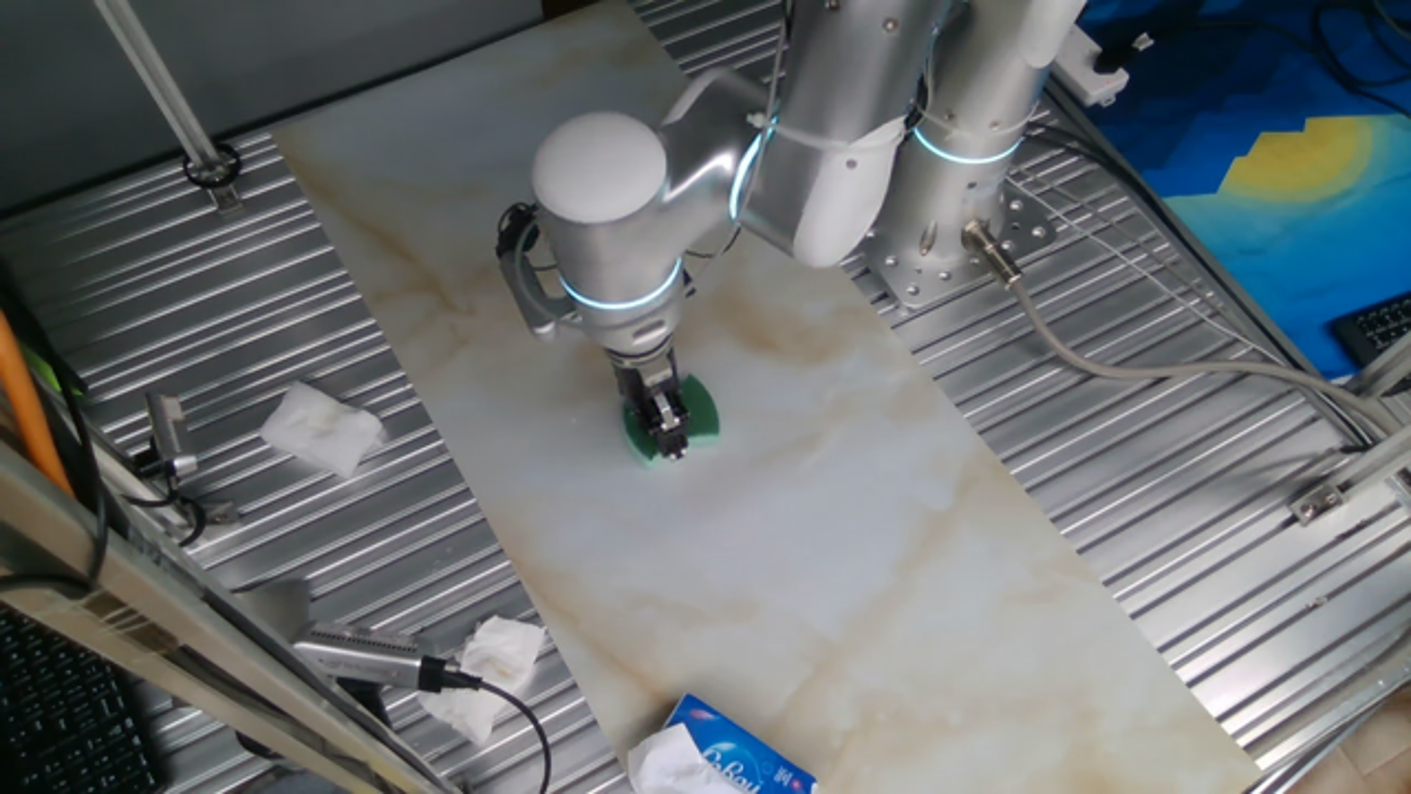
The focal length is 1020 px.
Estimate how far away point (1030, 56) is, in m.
0.95
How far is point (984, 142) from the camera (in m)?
1.05
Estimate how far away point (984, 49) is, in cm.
95.7
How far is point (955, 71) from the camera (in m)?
0.99
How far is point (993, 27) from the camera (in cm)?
93.2
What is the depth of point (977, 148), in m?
1.06
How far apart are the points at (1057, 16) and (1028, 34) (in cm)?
3.0
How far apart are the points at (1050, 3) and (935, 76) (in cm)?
16.0
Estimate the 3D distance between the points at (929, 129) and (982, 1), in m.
0.17
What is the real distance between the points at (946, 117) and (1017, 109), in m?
0.07
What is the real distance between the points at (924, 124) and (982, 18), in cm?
15.2
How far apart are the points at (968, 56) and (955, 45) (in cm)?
1.9
